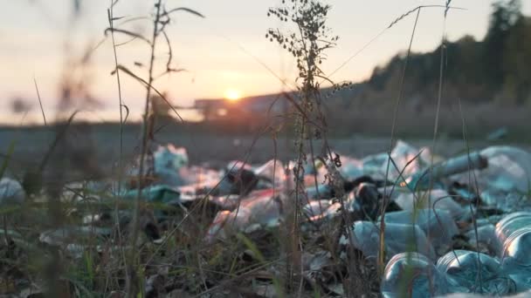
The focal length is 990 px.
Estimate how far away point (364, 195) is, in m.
2.781
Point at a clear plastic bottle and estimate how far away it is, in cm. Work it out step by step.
Pixel: (392, 240)
Edges: (342, 236), (431, 243)
Span in pixels = sqrt((431 - 342)^2 + (243 - 236)^2) = 89 px
Actual span: about 20.0 cm
Distance = focal length * actual span / span in pixels = 990 * 20.0 / 89 = 222.5 cm
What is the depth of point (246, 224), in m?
2.674
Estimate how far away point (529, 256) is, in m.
2.039
